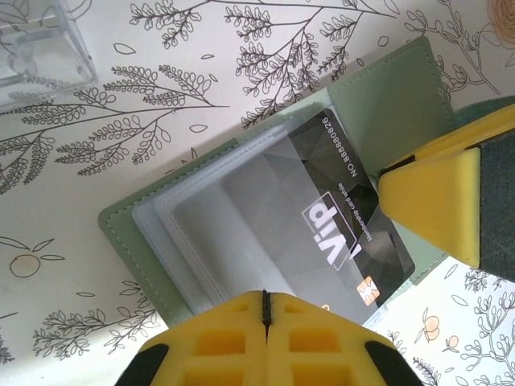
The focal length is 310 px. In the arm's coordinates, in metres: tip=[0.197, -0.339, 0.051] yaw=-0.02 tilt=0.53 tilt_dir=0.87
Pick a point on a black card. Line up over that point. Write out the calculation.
Black card: pixel (322, 201)
Going straight down, the gripper lands at: (243, 283)
Offset right in the picture ≈ 0.032 m
Offset up in the picture ≈ 0.029 m
Picture right, in the arm's axes = (cos(yaw), sin(yaw)) = (cos(-0.02), sin(-0.02)) = (1.000, -0.020)
Picture up, in the arm's axes = (-sin(yaw), cos(yaw)) = (0.020, 1.000)
Move = offset right × picture right + offset up × picture up = 0.032 × (1.000, -0.020) + 0.029 × (0.020, 1.000) = (0.033, 0.028) m
New position = tip + move = (0.197, -0.339) + (0.033, 0.028) = (0.230, -0.311) m
Distance to move = √(0.033² + 0.028²) = 0.043 m
Lined up already (within 0.02 m)? 0.043 ≥ 0.02, so no
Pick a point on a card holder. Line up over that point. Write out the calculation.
Card holder: pixel (403, 88)
Going straight down, the gripper lands at: (243, 283)
Offset right in the picture ≈ 0.077 m
Offset up in the picture ≈ 0.078 m
Picture right, in the arm's axes = (cos(yaw), sin(yaw)) = (cos(-0.02), sin(-0.02)) = (1.000, -0.020)
Picture up, in the arm's axes = (-sin(yaw), cos(yaw)) = (0.020, 1.000)
Move = offset right × picture right + offset up × picture up = 0.077 × (1.000, -0.020) + 0.078 × (0.020, 1.000) = (0.079, 0.076) m
New position = tip + move = (0.197, -0.339) + (0.079, 0.076) = (0.276, -0.263) m
Distance to move = √(0.079² + 0.076²) = 0.110 m
Lined up already (within 0.02 m)? 0.110 ≥ 0.02, so no
